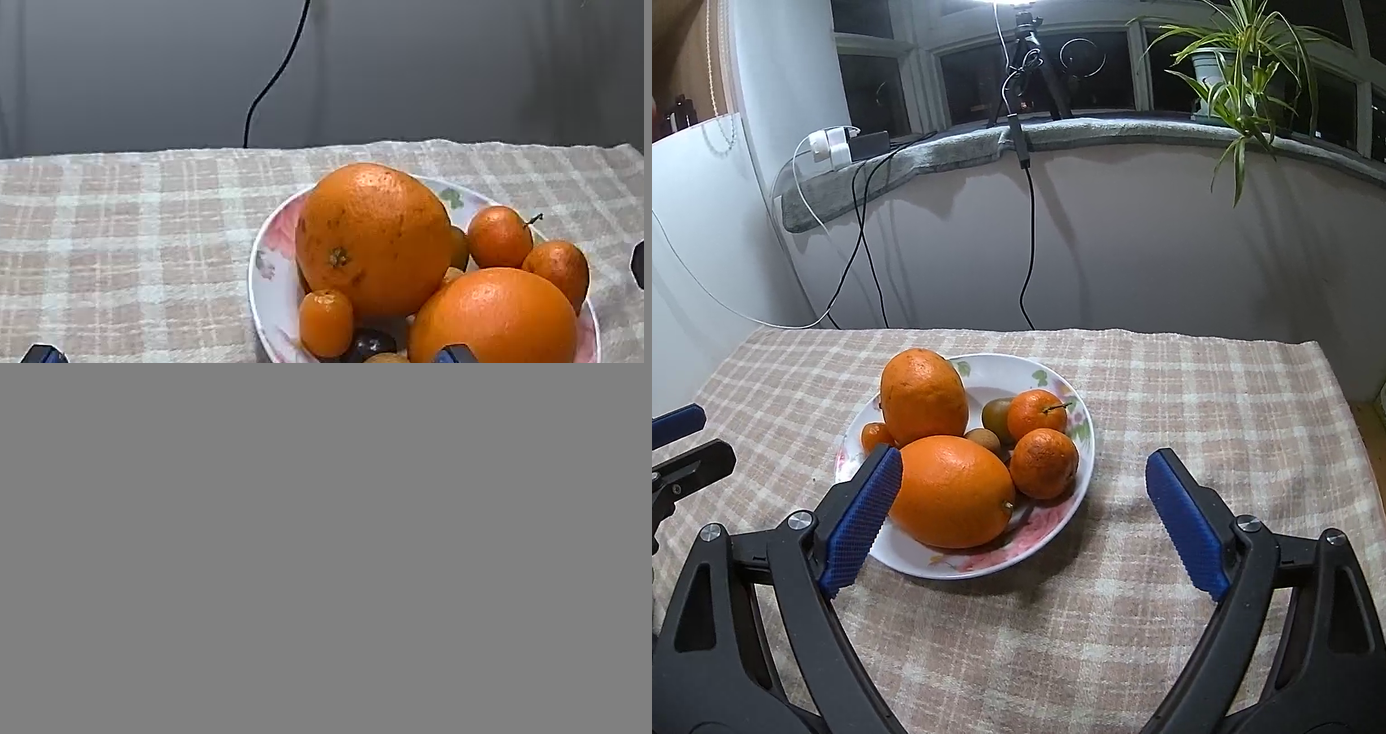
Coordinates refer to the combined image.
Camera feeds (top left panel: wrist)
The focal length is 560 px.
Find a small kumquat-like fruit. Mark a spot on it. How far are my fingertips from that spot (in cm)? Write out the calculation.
Where the fingertips would meet: pixel (249, 349), depth: about 13.1 cm
Small kumquat-like fruit: pixel (327, 323), depth: about 22.1 cm
Forward = object depth - fingertip depth = 22.1 - 13.1 = 9.0 cm
Right of the fingertips: about 3.1 cm
Down from the fingertips: about 1.4 cm
Straight-line distance = sqrt(forward^2 + right^2 + down^2) = sqrt(9.0^2 + 3.1^2 + 1.4^2) = 9.6 cm
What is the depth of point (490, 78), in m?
0.566
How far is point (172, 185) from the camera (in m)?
0.339
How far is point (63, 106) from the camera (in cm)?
48.9
